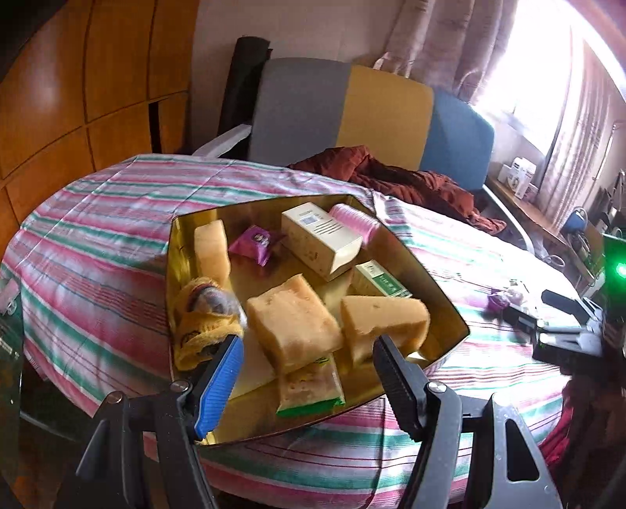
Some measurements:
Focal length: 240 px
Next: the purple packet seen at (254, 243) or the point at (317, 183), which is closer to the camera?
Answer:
the purple packet seen at (254, 243)
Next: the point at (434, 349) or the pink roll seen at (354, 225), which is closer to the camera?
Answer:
the point at (434, 349)
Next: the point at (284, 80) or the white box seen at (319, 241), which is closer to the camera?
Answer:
the white box seen at (319, 241)
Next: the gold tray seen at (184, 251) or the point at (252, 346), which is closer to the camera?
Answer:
the point at (252, 346)
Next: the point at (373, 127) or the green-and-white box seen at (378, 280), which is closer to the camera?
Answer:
the green-and-white box seen at (378, 280)
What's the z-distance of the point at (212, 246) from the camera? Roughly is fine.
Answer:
~24 centimeters
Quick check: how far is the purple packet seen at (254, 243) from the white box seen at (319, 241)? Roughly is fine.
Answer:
~8 centimeters
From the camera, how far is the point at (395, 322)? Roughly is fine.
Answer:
~19 centimeters
